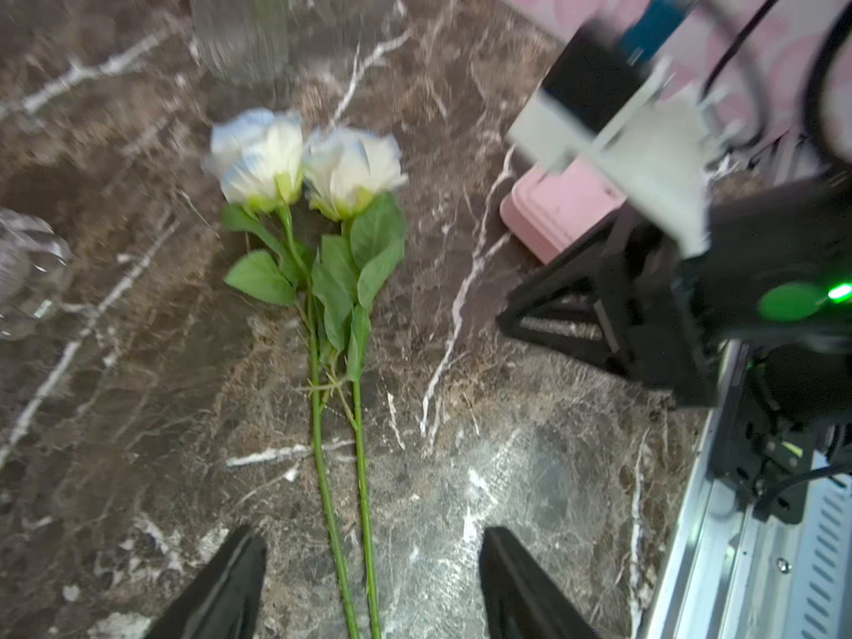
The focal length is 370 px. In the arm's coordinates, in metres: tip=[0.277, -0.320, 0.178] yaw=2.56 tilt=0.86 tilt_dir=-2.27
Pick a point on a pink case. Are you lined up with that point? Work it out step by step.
Pink case: at (552, 207)
Going straight down, the gripper lands at: (338, 516)
Offset right in the picture ≈ 0.169 m
Offset up in the picture ≈ 0.218 m
Picture right, in the arm's axes = (cos(yaw), sin(yaw)) = (cos(2.56), sin(2.56)) = (-0.836, 0.549)
Picture up, in the arm's axes = (-sin(yaw), cos(yaw)) = (-0.549, -0.836)
Move = offset right × picture right + offset up × picture up = 0.169 × (-0.836, 0.549) + 0.218 × (-0.549, -0.836) = (-0.261, -0.089) m
New position = tip + move = (0.277, -0.320) + (-0.261, -0.089) = (0.016, -0.409) m
Length of the move = √((-0.261)² + (-0.089)²) = 0.276 m
Lined up (within 0.02 m)? 0.276 ≥ 0.02, so no
